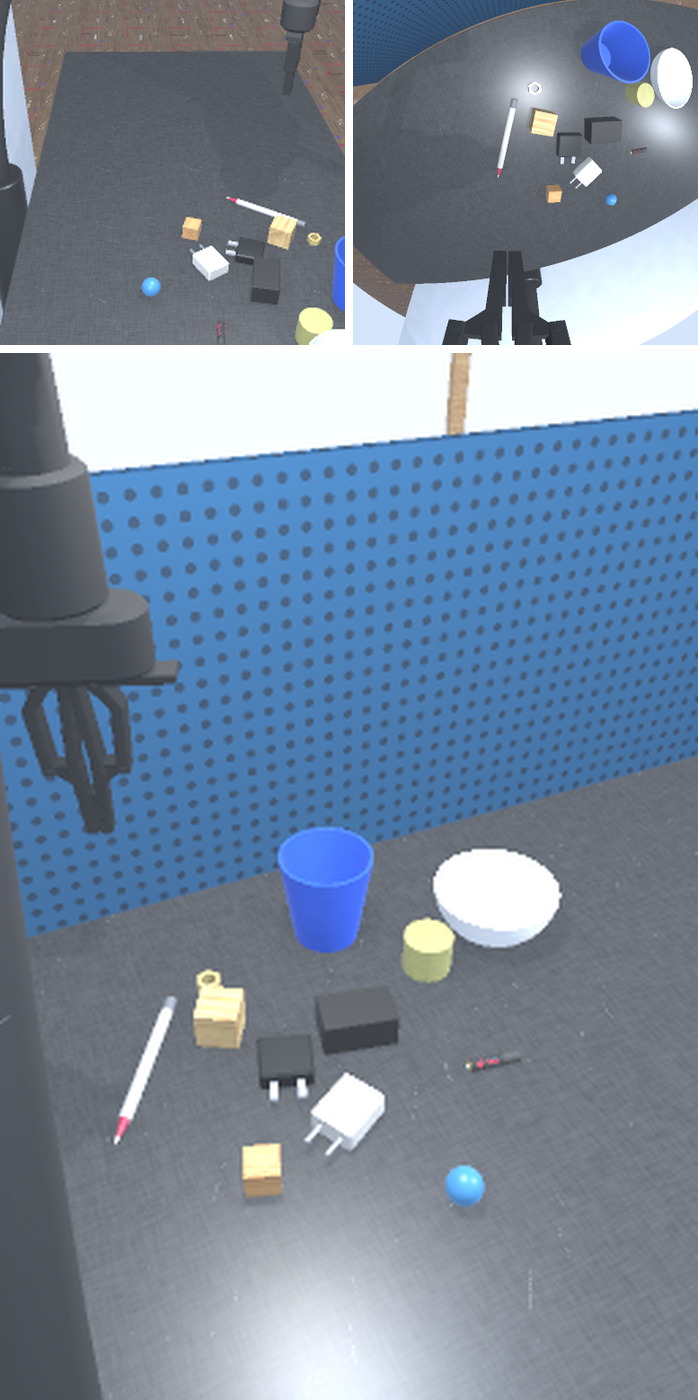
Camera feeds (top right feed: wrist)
Q: So how far is the nut near [534, 92] from the box near [603, 129]? Roughly is fine. Use a full sentence.
A: The distance from the nut near [534, 92] to the box near [603, 129] is 130 mm.
Q: When you look at this picture and think about how far things are from the camera, which would you say is nearer, the plug near [569, 145] or the nut near [534, 92]? Use a full sentence.
A: The nearer to the camera, of the plug near [569, 145] and the nut near [534, 92], is the nut.
Q: Can you tell me which is farther away, point [584, 213] or the cube near [543, 121]? Use a full sentence.
A: Of the two, point [584, 213] and the cube near [543, 121], the farther is point [584, 213].
Q: How far does the pen near [507, 134] lie from the point of view of this shot? Roughly is fine. Use a full sentence.
A: The camera is separated from the pen near [507, 134] by 301 mm.
Q: Given the box near [603, 129] and point [511, 248], return the one farther from the camera. Use a full sentence.
A: Of the box near [603, 129] and point [511, 248], the more remote from the camera is point [511, 248].
Q: Would you say point [382, 9] sits under 110 mm away from the camera?
A: no
